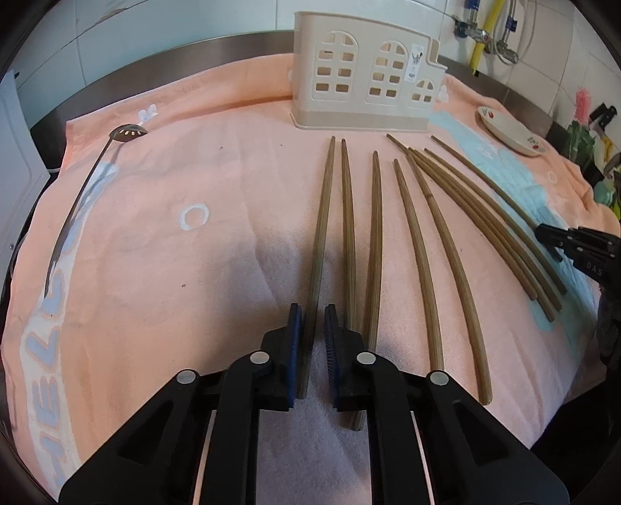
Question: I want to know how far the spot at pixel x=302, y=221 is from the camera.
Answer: about 16.8 centimeters

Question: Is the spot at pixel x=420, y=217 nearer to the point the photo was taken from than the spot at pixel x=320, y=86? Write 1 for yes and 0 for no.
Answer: 1

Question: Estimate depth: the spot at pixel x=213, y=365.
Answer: about 10.7 centimeters

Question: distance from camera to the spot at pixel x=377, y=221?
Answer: about 16.9 centimeters

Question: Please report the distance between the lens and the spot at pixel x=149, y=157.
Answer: about 20.8 centimeters

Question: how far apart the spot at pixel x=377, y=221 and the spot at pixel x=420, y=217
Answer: about 4.2 centimeters

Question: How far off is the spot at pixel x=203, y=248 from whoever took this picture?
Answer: about 14.9 centimeters

